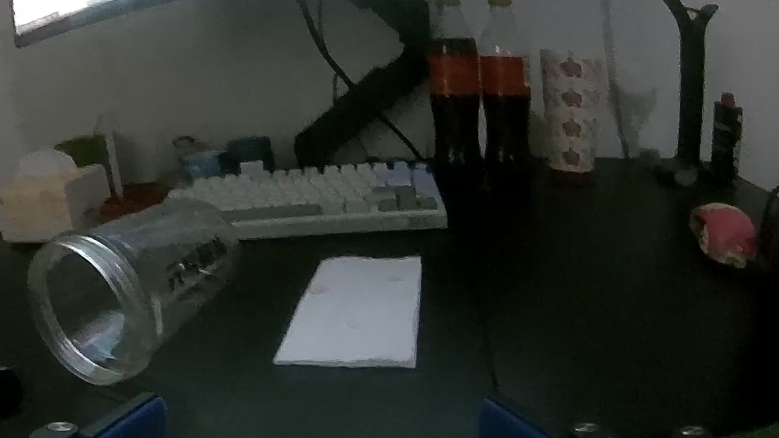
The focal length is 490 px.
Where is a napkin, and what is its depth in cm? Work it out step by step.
Pixel: (357, 311)
Opposite edges: (295, 309), (418, 313)
Apparent span = sqrt((418 - 295)**2 + (313 - 309)**2) = 123 px
Physical span ~ 8.6 cm
Depth = focal length * physical span / apparent span = 490 * 8.6 / 123 = 34.3 cm
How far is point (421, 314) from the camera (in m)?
0.33
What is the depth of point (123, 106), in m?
0.75
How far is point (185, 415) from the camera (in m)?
0.26
